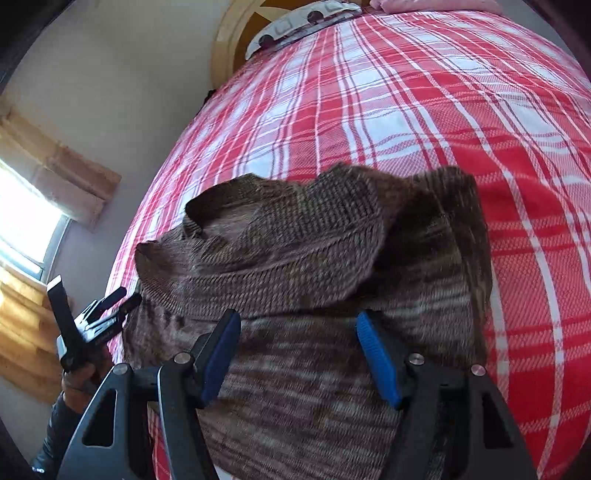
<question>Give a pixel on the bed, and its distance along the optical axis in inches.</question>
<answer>(424, 103), 7 inches</answer>
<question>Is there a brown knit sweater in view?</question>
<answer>Yes</answer>
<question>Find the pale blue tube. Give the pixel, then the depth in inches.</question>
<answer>Not in view</answer>
